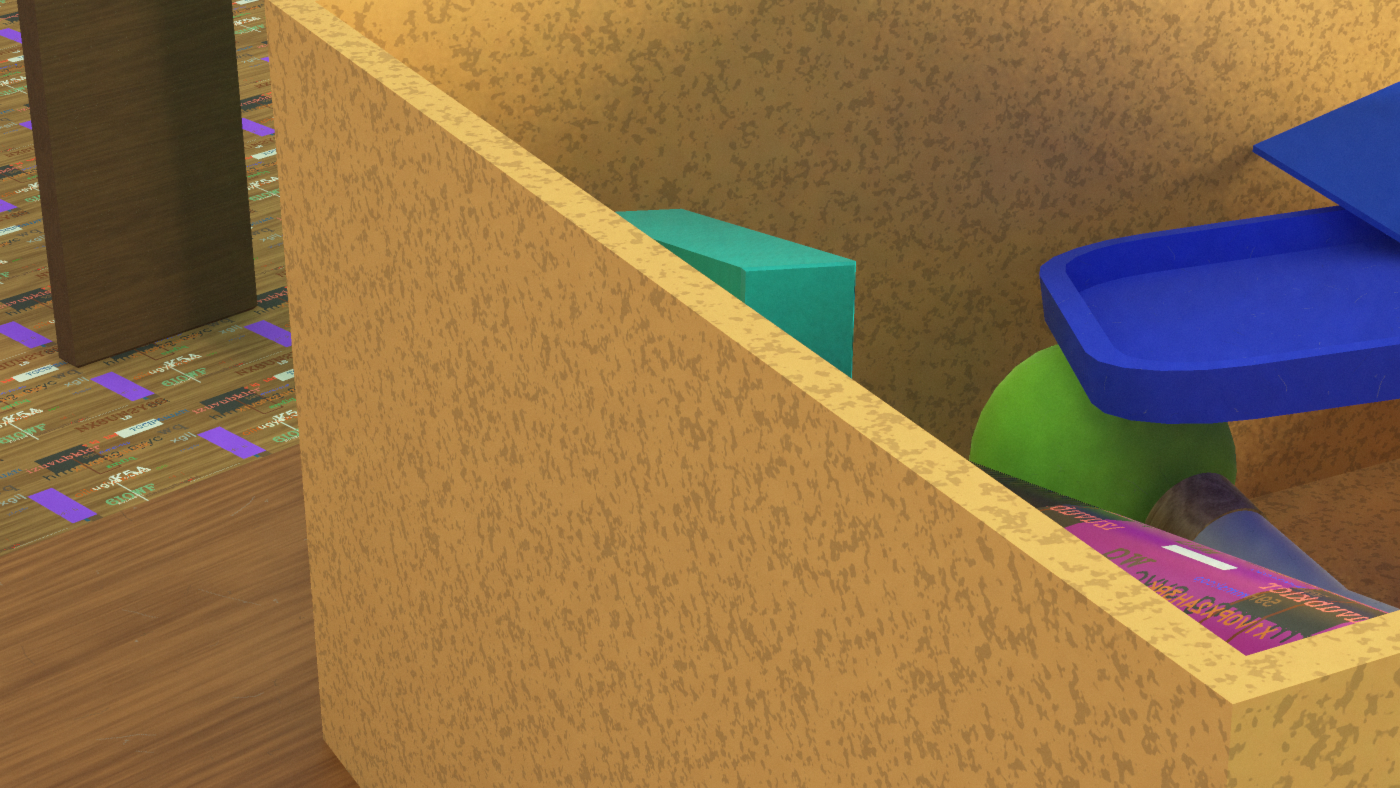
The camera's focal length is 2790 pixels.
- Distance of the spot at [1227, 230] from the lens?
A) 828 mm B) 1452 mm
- A)
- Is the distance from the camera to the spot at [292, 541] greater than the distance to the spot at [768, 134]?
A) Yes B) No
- A)
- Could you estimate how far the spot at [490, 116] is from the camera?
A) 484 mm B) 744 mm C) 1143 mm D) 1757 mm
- B)
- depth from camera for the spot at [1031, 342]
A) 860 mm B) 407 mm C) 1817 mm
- A)
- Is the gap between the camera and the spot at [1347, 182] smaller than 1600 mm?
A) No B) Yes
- B)
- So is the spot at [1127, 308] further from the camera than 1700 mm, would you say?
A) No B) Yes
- A)
